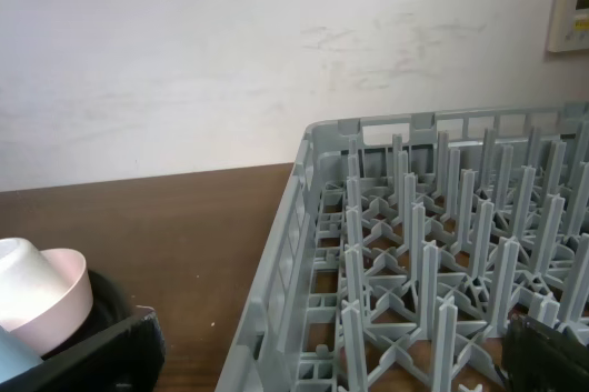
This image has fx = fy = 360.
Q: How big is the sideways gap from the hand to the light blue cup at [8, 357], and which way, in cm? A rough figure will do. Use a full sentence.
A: The left/right displacement of the light blue cup at [8, 357] relative to the tool tip is 21 centimetres left.
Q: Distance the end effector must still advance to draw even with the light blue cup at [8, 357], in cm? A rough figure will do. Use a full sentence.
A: Along the gripper's pointing direction, the light blue cup at [8, 357] lies ahead of the fingertips by 9 centimetres.
